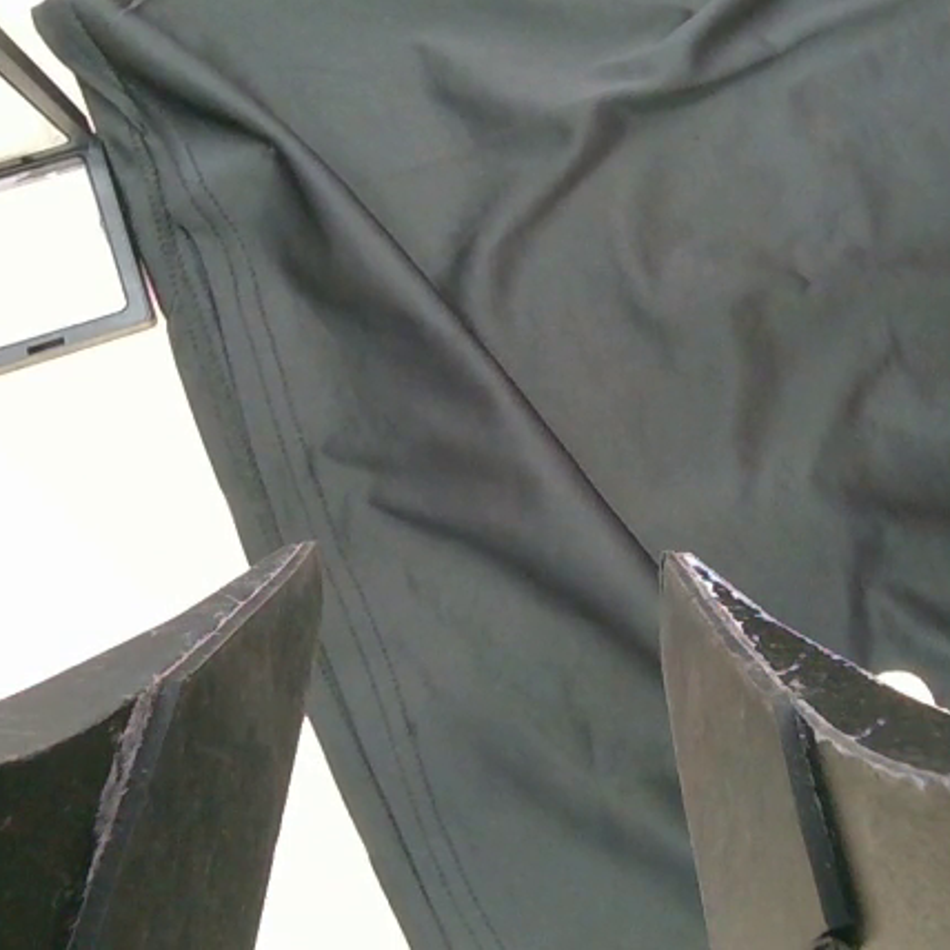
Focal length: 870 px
Are the gripper fingertips closer than 400 millimeters to the garment at pixel x=726, y=223? (yes/no)
Yes.
